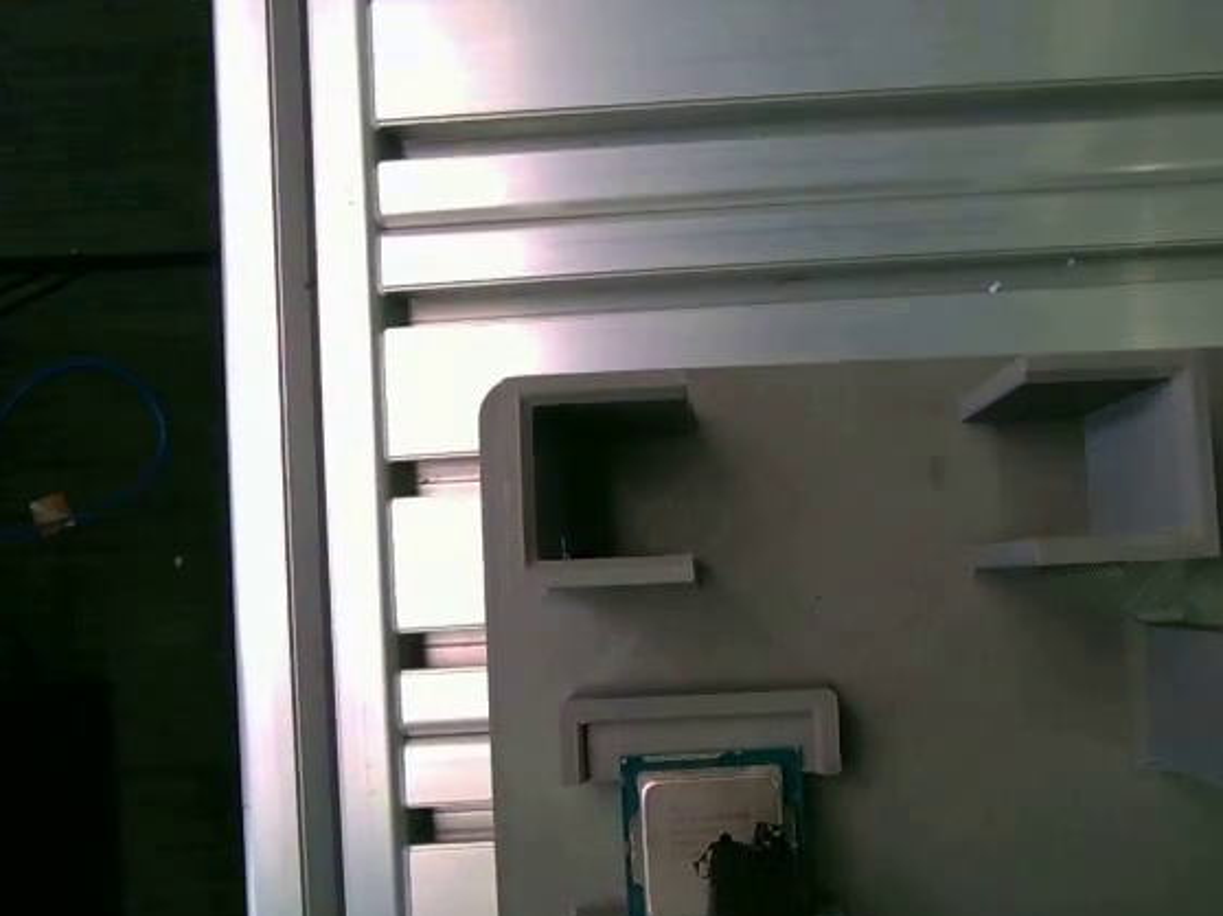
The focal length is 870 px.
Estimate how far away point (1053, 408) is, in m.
0.181
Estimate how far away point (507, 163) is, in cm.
20.3
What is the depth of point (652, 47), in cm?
20.4
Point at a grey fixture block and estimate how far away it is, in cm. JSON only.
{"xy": [1105, 465], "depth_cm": 18.4}
